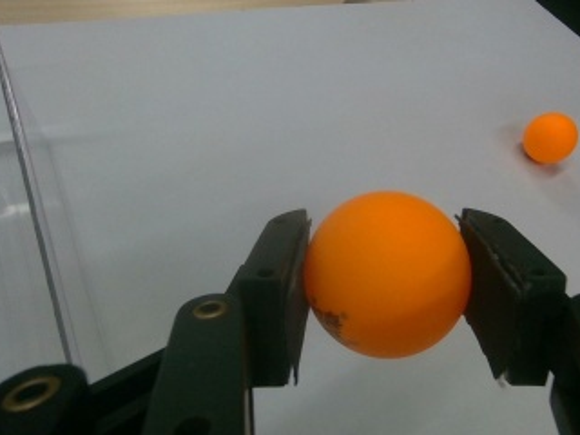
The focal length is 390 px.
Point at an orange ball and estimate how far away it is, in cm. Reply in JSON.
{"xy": [386, 267], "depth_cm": 7.5}
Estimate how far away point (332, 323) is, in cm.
8.3
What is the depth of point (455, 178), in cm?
29.1
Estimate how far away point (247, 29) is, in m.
0.328
